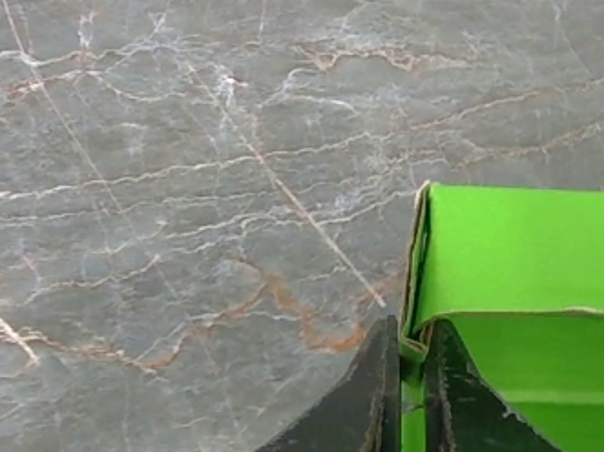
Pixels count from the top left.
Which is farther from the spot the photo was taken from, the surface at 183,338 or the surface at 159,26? the surface at 159,26
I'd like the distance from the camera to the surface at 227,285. ~19.4 centimeters
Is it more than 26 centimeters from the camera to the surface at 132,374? no
